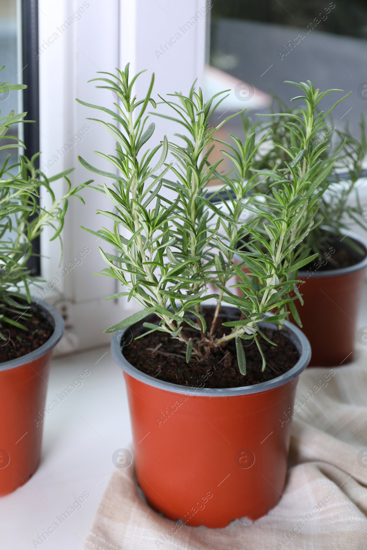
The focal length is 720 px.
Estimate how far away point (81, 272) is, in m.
0.656
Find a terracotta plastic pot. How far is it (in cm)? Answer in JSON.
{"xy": [212, 441], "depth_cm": 46.8}
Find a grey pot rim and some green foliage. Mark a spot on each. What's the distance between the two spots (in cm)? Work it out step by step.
Grey pot rim: at (221, 391), depth ≈ 45.1 cm
Green foliage: at (203, 227), depth ≈ 48.6 cm
Gap in the image plane ≈ 10.5 cm
Depth gap = 48.6 - 45.1 = 3.5 cm
Straight-line distance = sqrt(gap in the image plane^2 + depth gap^2) = sqrt(10.5^2 + 3.5^2) = 11.1 cm
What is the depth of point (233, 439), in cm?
46.9
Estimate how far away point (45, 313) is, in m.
0.557
